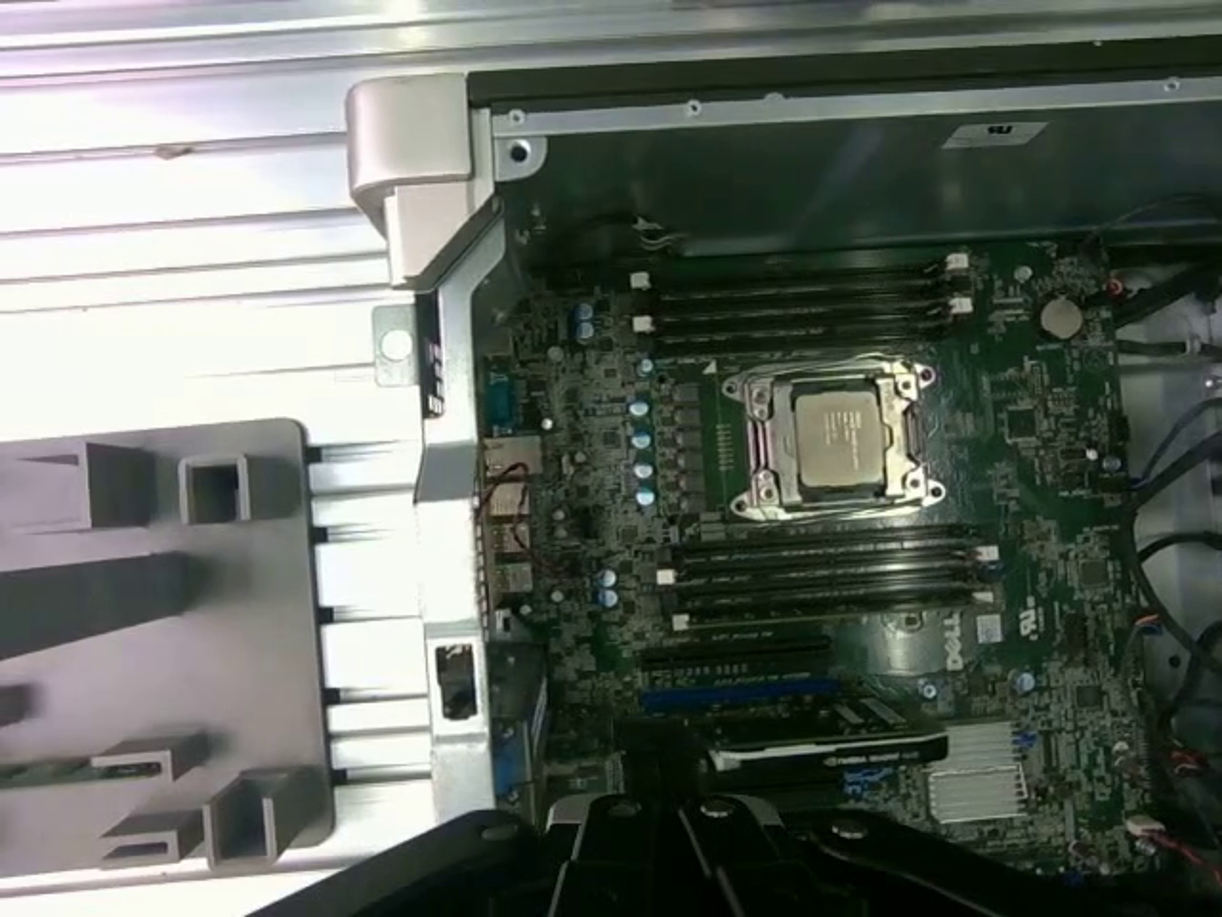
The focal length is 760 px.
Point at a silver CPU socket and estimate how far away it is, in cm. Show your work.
Position in the image: (833, 447)
Endpoints: (826, 361), (838, 517)
Size in pixels = √((838 − 826)² + (517 − 361)²) = 156 px
Actual size ≈ 7.4 cm
Depth = focal length × actual size ÷ size in pixels = 760 × 7.4 ÷ 156 = 36.1 cm
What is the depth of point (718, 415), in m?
0.359
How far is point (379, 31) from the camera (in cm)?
38.2
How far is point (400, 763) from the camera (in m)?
0.369
